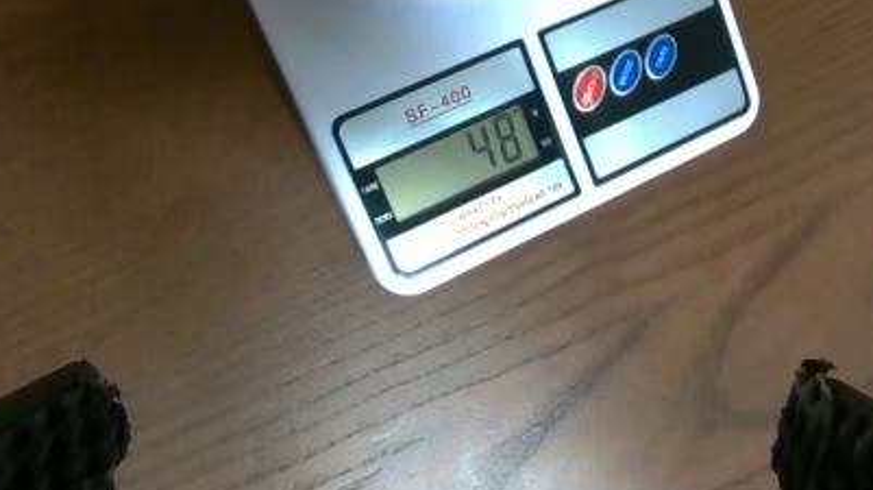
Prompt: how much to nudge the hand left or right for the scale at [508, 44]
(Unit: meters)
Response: right: 0.016

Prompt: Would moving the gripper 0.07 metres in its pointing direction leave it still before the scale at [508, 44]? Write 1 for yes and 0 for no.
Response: 1

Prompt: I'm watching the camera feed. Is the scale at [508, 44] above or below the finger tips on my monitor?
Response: above

